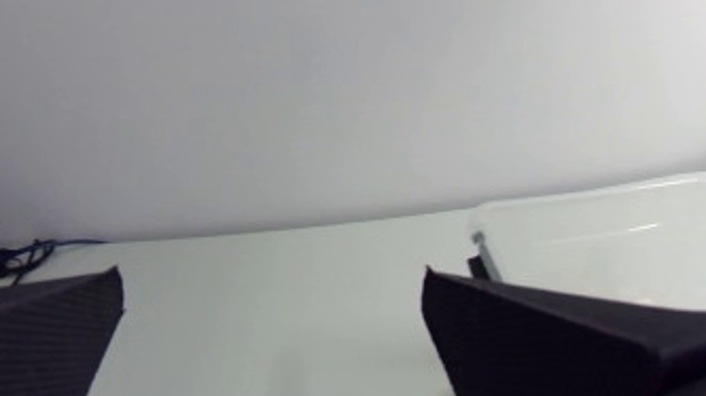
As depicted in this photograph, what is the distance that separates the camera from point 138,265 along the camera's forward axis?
0.643 m

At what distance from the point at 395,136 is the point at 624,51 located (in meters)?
0.415

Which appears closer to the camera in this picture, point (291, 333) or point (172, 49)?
point (291, 333)

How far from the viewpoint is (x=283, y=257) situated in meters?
0.657

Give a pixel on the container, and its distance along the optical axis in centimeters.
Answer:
(630,227), 42.0 centimeters

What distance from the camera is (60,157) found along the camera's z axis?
2.058 ft

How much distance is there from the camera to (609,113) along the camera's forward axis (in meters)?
0.718

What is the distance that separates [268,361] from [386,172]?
0.337 meters

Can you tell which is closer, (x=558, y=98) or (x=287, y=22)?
(x=287, y=22)

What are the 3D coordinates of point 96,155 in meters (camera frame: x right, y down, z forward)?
(-0.376, -0.059, 0.635)

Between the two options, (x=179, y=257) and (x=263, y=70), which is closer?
(x=263, y=70)

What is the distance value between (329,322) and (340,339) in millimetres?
31

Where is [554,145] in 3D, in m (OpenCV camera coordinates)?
(0.329, -0.079, 0.730)

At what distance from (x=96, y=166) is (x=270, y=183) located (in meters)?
0.266

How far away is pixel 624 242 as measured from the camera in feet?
1.394

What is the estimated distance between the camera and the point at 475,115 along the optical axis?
27.07 inches

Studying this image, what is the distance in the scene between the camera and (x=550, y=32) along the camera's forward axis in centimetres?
64.2

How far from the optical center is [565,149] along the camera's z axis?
0.737m
